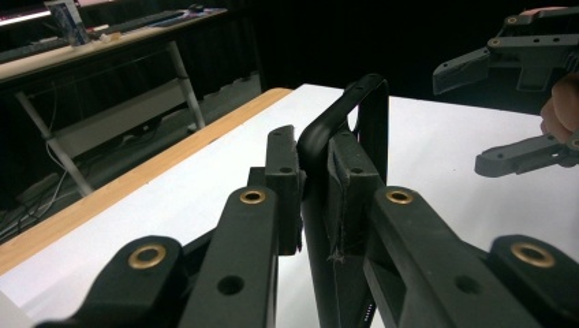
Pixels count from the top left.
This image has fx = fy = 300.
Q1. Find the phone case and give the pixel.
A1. (x=369, y=115)

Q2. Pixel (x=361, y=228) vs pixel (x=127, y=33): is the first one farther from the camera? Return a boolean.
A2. False

